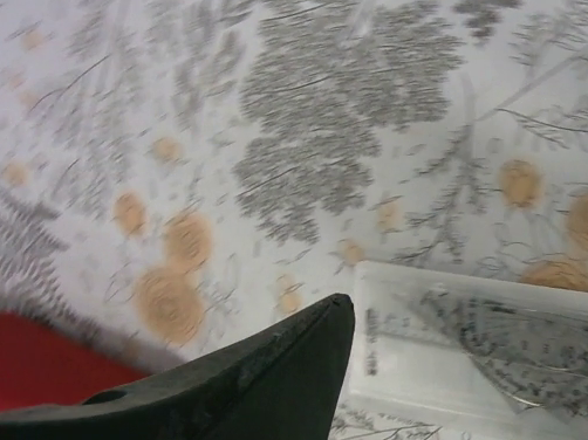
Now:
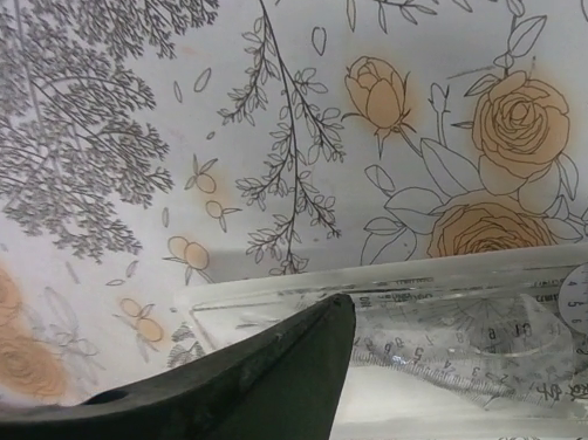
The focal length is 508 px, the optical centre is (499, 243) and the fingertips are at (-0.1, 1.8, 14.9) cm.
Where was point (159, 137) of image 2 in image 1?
[370, 175]
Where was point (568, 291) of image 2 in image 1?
out of view
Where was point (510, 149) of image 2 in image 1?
[587, 232]
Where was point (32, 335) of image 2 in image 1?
[196, 288]
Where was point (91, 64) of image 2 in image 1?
[351, 125]
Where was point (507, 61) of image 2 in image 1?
out of view
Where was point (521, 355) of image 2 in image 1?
[560, 370]
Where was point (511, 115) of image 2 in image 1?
out of view
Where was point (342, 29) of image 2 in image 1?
[510, 143]
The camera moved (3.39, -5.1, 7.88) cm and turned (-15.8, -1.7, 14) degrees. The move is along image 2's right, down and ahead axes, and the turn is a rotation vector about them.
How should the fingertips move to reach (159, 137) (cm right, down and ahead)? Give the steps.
Match in image 1: (370, 175)
Lens distortion: small
Corrected for the turn = (370, 175) rotated by (15.8, 1.7, -14) degrees = (346, 61)
Disparity in x = 346 - 159 = 187 px
Pixels from centre = 346 - 499 = -153 px
Depth = (focal length * move right - pixels from centre * move ahead) / disparity = (508 * 3.39 - (-153) * 7.88) / 187 = (1722.12 - (-1205.64)) / 187 = 2927.76 / 187 = 15.7 cm
Right of the camera = (x - centre x) * depth / focal length = (159 - 499) * 15.7 / 508 = -10.5 cm
Down from the camera = (y - centre y) * depth / focal length = (137 - 243) * 15.7 / 508 = -3.3 cm
From the fingertips = (right, down, depth) - fingertips = (-10.5, -3.3, 15.7) - (-0.1, 1.8, 14.9) = (-10.4, -5.1, 0.8) cm
Is that point where the fingertips would close? no
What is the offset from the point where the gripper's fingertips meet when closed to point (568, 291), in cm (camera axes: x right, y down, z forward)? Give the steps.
Match in image 1: out of view, so can't triangulate
Estimated depth ≈ 15.6 cm
Right of the camera = (x - centre x) * depth / focal length = (568 - 499) * 15.6 / 508 = 2.1 cm
Down from the camera = (y - centre y) * depth / focal length = (291 - 243) * 15.6 / 508 = 1.5 cm
From the fingertips = (right, down, depth) - fingertips = (2.1, 1.5, 15.6) - (-0.1, 1.8, 14.9) = (2.2, -0.3, 0.7) cm
Is that point where the fingertips would close? maybe
